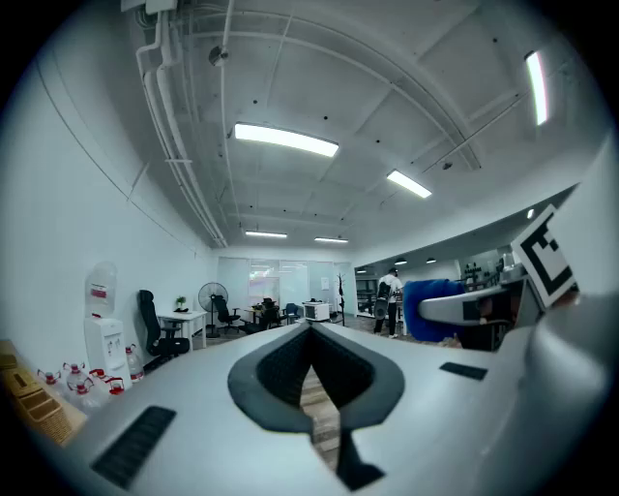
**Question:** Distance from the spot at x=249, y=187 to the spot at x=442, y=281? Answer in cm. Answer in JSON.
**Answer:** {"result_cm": 395.7}

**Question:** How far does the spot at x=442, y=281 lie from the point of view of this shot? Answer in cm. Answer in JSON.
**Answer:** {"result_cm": 13.4}

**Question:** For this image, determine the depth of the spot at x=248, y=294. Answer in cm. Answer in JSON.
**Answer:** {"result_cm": 429.5}

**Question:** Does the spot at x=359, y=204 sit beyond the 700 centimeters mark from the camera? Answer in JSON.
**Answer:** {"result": false}

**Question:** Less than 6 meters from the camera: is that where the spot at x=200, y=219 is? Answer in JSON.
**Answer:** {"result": true}

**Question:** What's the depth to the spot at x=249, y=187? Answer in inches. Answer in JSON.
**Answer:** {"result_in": 131.7}

